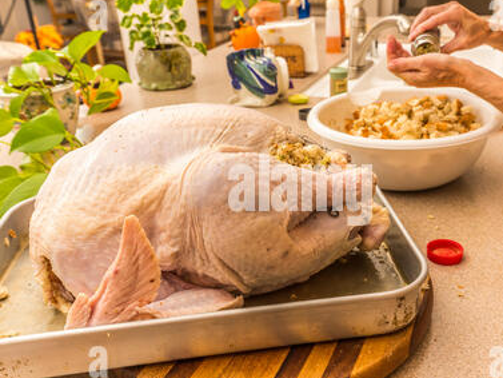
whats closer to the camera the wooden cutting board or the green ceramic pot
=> the wooden cutting board
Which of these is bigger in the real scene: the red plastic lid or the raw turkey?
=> the raw turkey
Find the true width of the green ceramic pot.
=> 13.1 centimetres
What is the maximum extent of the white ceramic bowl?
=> 26.4 centimetres
